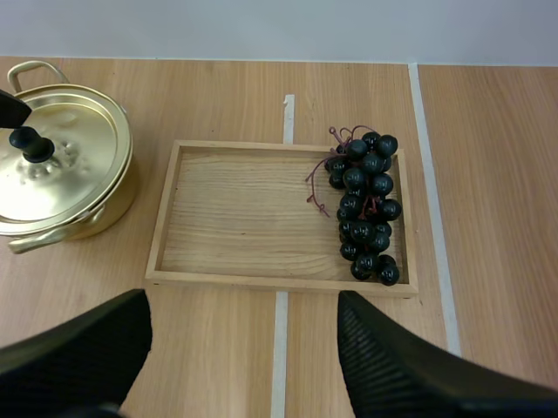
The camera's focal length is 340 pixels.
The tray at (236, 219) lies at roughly 36.4 centimeters from the camera.
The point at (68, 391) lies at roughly 7.4 centimeters from the camera.
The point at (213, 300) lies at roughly 33.9 centimeters from the camera.
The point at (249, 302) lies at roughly 33.8 centimeters from the camera.
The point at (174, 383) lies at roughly 31.0 centimeters from the camera.
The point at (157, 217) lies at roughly 37.6 centimeters from the camera.
